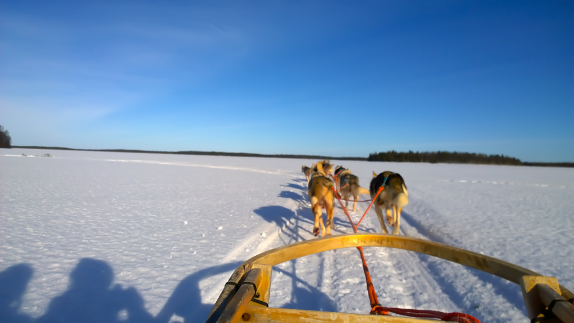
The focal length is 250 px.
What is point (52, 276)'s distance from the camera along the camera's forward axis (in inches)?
105

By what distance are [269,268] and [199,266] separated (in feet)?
7.11

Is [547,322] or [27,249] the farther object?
[27,249]

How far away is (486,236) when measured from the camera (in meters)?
4.58

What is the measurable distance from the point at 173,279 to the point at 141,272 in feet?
1.37

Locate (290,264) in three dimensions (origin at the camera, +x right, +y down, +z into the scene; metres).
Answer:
(0.05, 1.44, 3.54)

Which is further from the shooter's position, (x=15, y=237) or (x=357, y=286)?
(x=15, y=237)

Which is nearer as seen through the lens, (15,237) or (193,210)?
(15,237)

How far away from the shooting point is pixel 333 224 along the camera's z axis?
18.9ft

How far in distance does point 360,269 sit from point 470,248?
2.19m

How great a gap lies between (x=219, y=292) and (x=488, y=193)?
432 inches

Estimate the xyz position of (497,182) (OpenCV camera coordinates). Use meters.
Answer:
(11.50, 1.16, 13.80)

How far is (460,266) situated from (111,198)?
803cm

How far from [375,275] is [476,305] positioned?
3.36ft

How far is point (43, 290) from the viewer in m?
2.43

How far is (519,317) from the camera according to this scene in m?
2.38

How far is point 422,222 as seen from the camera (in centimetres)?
601

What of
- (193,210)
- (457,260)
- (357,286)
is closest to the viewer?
(457,260)

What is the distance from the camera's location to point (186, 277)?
2930 mm

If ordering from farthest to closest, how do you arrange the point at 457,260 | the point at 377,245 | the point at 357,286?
the point at 357,286 → the point at 377,245 → the point at 457,260

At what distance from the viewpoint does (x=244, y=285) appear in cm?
121

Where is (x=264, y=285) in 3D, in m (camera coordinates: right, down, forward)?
(-0.13, 0.70, 1.42)

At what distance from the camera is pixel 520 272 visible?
1408 mm
